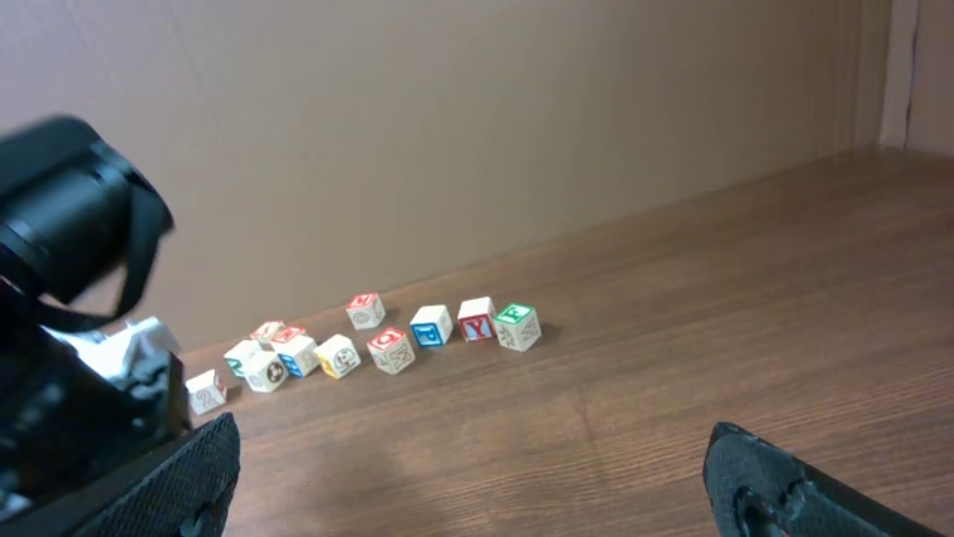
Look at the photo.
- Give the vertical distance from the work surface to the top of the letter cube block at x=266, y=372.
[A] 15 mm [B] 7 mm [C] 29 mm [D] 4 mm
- C
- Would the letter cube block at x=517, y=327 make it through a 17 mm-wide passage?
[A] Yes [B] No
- B
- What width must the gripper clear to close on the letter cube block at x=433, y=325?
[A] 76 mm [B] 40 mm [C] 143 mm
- B
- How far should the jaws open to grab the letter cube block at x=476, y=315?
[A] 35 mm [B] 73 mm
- A
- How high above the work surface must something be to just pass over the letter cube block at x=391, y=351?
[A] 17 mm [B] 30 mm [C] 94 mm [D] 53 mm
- B
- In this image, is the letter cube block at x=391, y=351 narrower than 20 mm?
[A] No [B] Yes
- A
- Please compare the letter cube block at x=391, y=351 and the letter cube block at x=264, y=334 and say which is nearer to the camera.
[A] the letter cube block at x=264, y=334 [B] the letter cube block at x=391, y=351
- B
